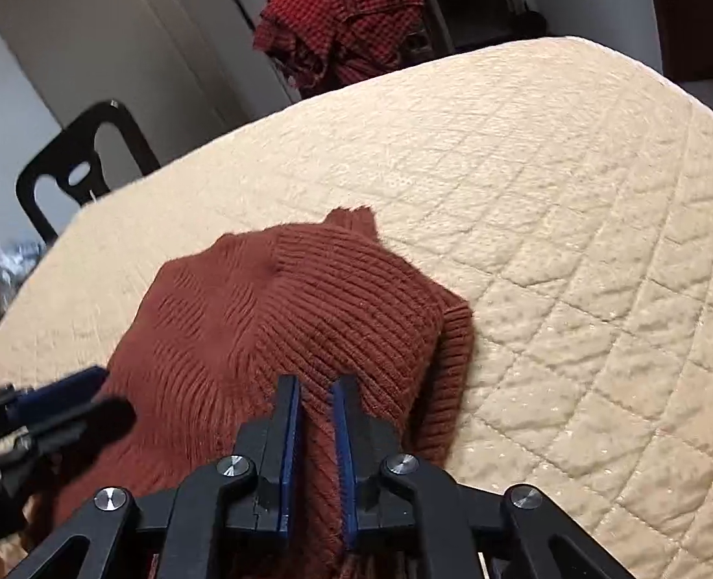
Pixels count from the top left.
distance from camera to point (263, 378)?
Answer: It's about 5.2 in away.
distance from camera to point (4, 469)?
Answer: It's about 3.5 in away.
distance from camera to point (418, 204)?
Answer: It's about 9.4 in away.
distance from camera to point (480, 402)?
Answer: It's about 5.4 in away.
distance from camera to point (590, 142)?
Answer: It's about 8.5 in away.
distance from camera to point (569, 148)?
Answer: It's about 8.6 in away.
